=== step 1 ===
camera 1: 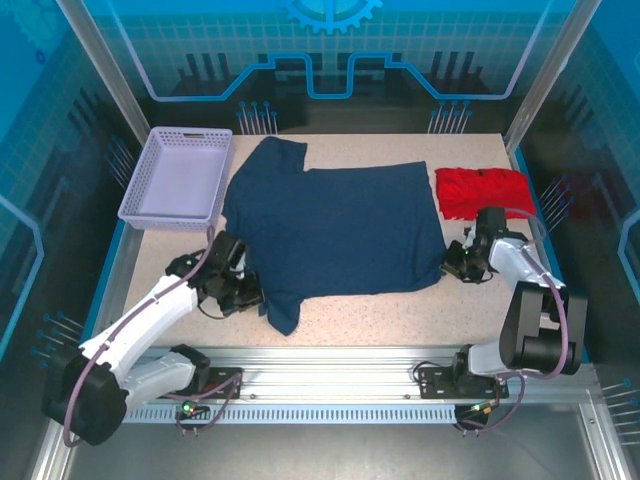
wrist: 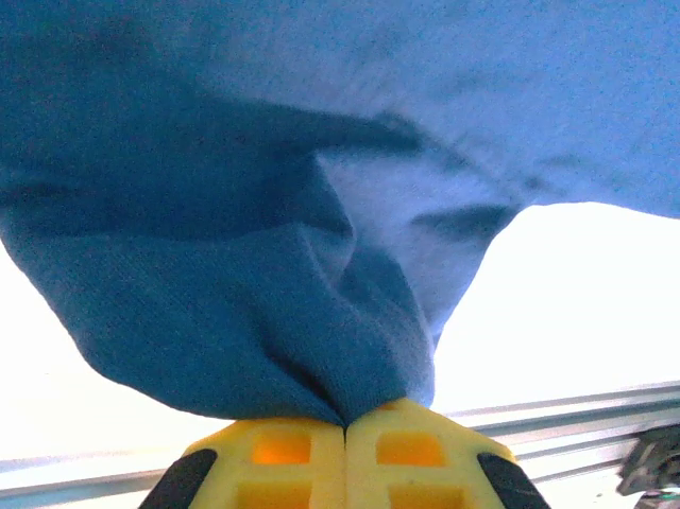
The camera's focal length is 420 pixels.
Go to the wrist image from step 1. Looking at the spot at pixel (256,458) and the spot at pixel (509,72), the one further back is the spot at pixel (509,72).
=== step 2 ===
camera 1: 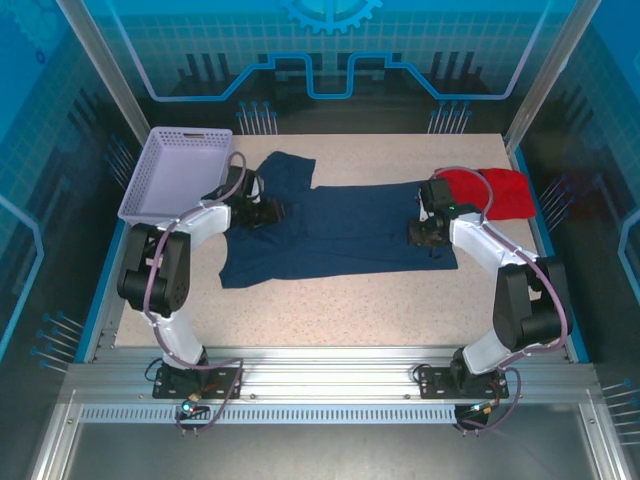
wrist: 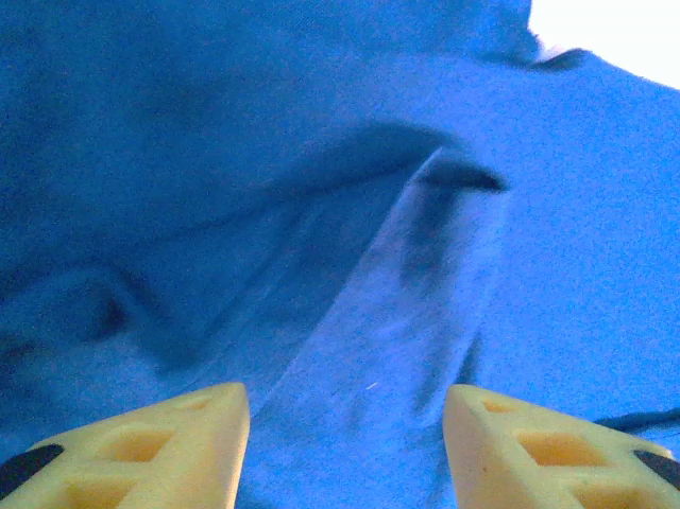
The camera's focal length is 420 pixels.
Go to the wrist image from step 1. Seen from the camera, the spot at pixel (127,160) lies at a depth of 12.5cm.
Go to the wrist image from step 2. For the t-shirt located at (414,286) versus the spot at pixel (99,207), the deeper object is the t-shirt located at (414,286).
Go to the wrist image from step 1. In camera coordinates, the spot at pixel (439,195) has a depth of 17.0cm.
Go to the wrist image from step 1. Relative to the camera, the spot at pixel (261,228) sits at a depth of 13.9cm.
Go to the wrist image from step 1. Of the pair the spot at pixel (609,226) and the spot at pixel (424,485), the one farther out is the spot at pixel (609,226).
